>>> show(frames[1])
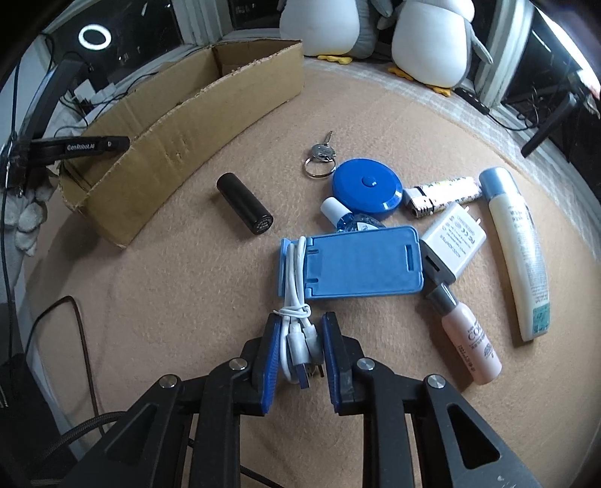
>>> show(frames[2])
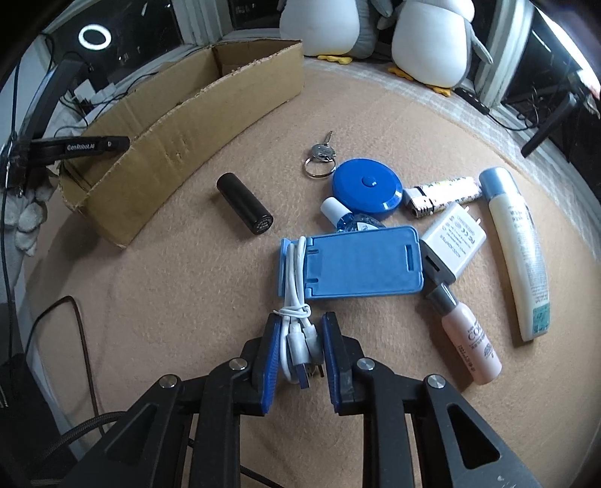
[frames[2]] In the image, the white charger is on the right.
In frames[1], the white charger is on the right.
